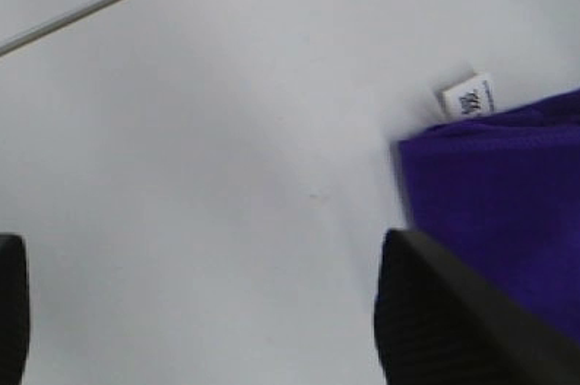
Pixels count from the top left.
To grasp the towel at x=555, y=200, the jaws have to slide right.
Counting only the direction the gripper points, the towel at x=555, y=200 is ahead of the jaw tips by 19.1 cm.
